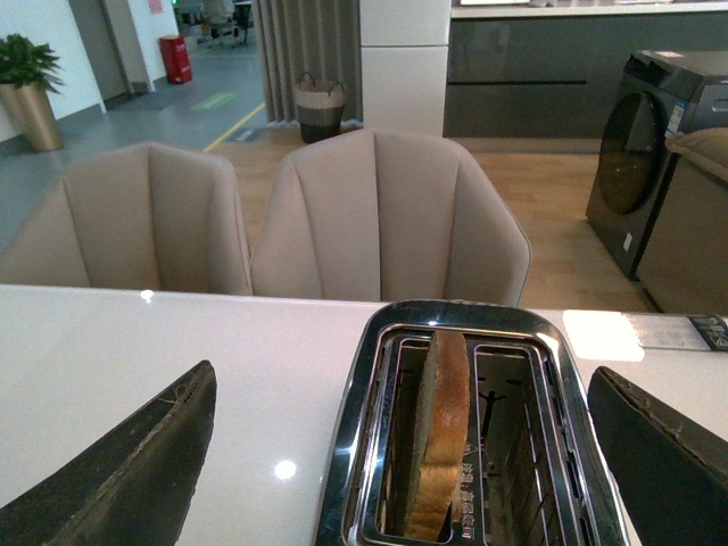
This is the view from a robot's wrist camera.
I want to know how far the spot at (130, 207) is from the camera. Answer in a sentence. The spot at (130, 207) sits 83.5 centimetres from the camera.
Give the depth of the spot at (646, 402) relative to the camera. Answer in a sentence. The estimated depth of the spot at (646, 402) from the camera is 8.5 centimetres.
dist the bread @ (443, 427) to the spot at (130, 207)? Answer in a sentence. The segment joining the bread @ (443, 427) and the spot at (130, 207) has a length of 80.1 centimetres.
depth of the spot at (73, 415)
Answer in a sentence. Relative to the camera, the spot at (73, 415) sits at a depth of 52.9 centimetres.
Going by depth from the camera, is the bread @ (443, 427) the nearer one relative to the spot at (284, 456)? Yes
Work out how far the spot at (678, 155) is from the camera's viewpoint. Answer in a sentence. The range from the camera to the spot at (678, 155) is 168.8 centimetres.
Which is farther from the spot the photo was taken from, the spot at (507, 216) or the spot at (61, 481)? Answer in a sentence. Of the spot at (507, 216) and the spot at (61, 481), the more remote from the camera is the spot at (507, 216).
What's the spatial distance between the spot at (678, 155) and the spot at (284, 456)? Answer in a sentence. distance from the spot at (678, 155) to the spot at (284, 456) is roughly 187.0 centimetres
